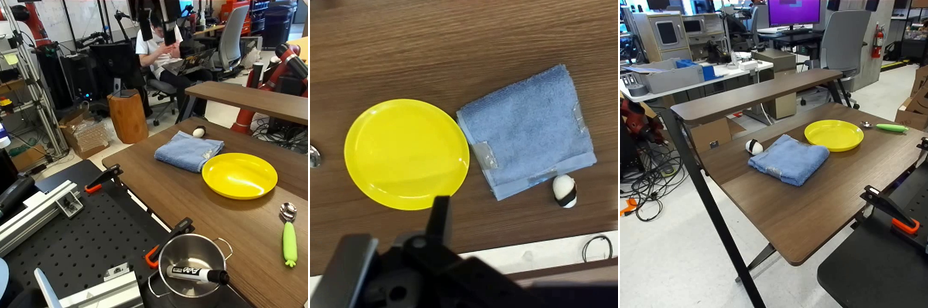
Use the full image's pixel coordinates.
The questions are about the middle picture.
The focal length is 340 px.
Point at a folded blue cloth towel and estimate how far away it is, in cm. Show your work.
Location: (529, 126)
Endpoints: (476, 157), (581, 113)
Apparent span = sqrt((581 - 476)^2 + (157 - 113)^2) = 114 px
Real span ≈ 16.8 cm
Depth = focal length * real span / apparent span = 340 * 16.8 / 114 = 50.1 cm
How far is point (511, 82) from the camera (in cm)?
49.2
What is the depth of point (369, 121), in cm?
49.7
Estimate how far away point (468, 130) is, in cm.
49.9
